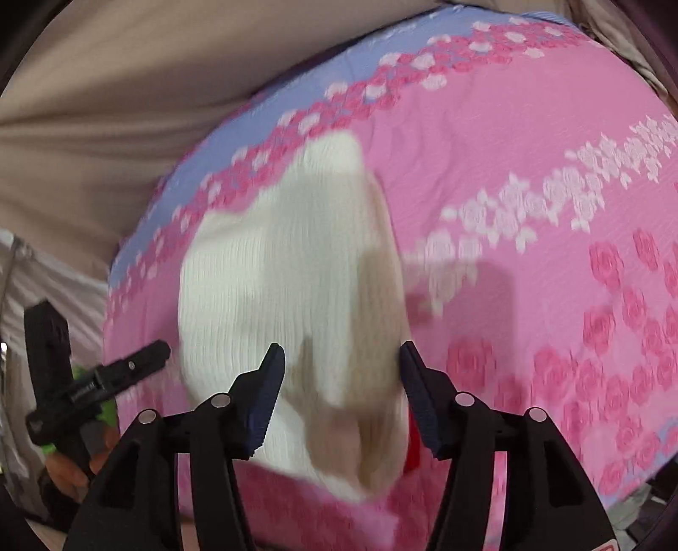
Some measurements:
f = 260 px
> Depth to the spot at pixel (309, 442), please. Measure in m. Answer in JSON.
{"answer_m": 0.130}
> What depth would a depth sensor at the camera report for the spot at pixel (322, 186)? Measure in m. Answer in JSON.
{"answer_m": 0.159}
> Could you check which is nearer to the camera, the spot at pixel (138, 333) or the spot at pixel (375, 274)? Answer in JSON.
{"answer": "spot at pixel (375, 274)"}
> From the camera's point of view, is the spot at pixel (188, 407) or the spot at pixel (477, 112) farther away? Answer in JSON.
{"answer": "spot at pixel (188, 407)"}
